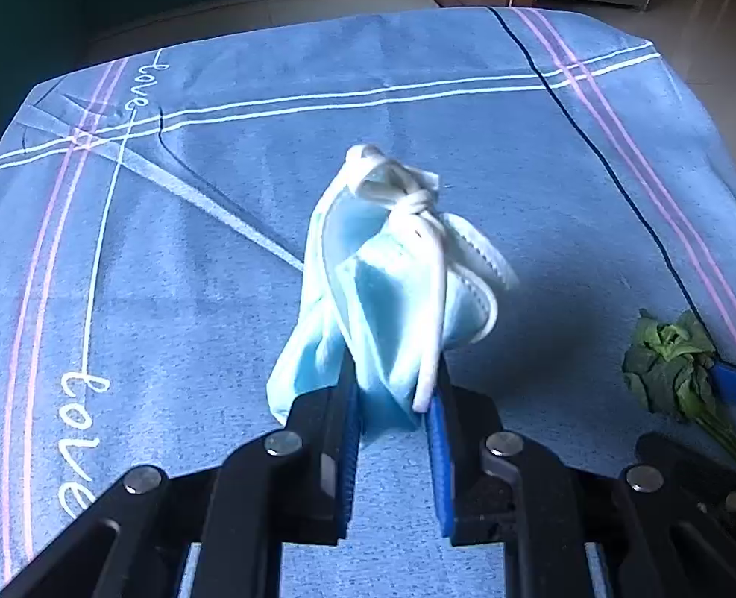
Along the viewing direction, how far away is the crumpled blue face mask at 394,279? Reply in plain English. I'd estimate 100 mm.
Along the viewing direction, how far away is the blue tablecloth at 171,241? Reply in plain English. I'd estimate 208 mm.
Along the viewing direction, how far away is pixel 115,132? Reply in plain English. I'd estimate 252 mm.
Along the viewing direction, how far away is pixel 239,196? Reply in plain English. I'd estimate 224 mm.
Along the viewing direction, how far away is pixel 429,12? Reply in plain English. I'd estimate 331 mm.
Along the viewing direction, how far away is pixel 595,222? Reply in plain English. I'd estimate 214 mm.
